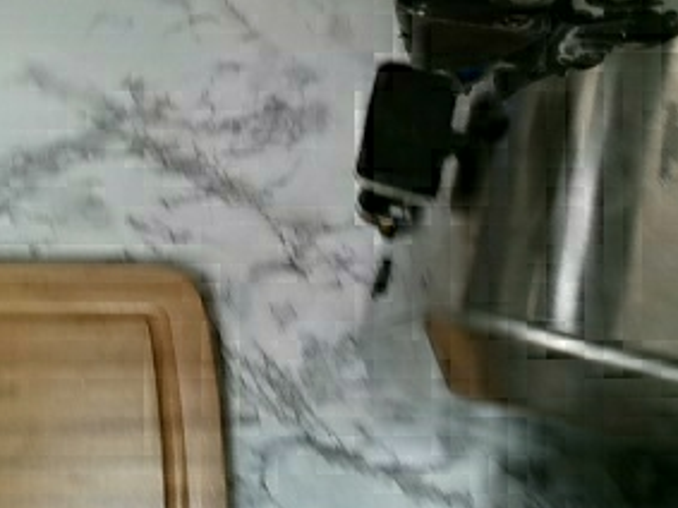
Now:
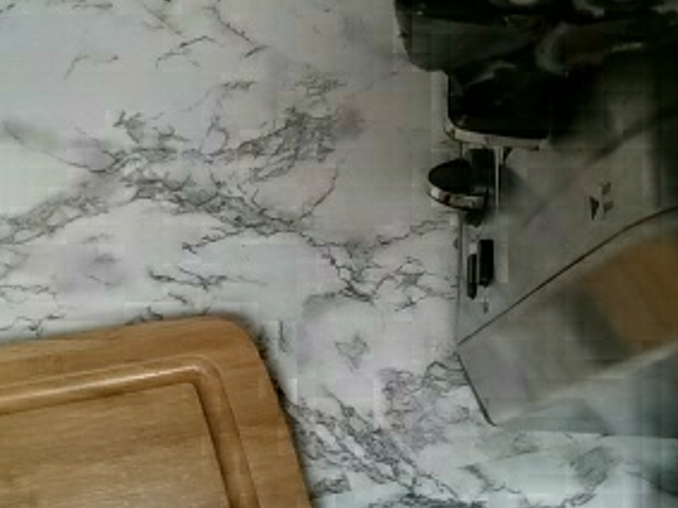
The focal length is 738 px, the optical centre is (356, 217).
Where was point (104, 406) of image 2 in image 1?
[75, 326]
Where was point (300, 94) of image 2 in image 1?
[282, 83]
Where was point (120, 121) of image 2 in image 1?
[126, 81]
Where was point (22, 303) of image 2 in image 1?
[26, 227]
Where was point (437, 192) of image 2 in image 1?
[361, 208]
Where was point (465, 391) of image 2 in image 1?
[365, 365]
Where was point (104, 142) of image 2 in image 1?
[109, 98]
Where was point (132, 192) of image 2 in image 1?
[127, 147]
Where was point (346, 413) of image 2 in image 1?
[267, 364]
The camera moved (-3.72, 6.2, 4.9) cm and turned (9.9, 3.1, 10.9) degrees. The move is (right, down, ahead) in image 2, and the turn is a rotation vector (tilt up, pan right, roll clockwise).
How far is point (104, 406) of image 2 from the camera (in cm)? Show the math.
In image 1: (75, 326)
Lens distortion: small
Without the rotation = (75, 326) rotated by (-9.9, -3.1, -10.9) degrees = (54, 525)
Shift in y = 525 - 406 = 119 px
Pixels from centre = 525 - 217 = 308 px
Depth = (focal length × move down - pixels from centre × move ahead) / shift = (738 × 6.2 - 308 × 4.9) / 119 = (4575.6 - 1509.2) / 119 = 3066.4 / 119 = 25.8 cm
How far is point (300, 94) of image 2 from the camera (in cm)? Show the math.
In image 1: (282, 83)
Lens distortion: small
Without the rotation = (282, 83) rotated by (-9.9, -3.1, -10.9) degrees = (231, 231)
Shift in y = 231 - 94 = 137 px
Pixels from centre = 231 - 217 = 14 px
Depth = (focal length × move down - pixels from centre × move ahead) / shift = (738 × 6.2 - 14 × 4.9) / 137 = (4575.6 - 68.6) / 137 = 4507 / 137 = 32.9 cm
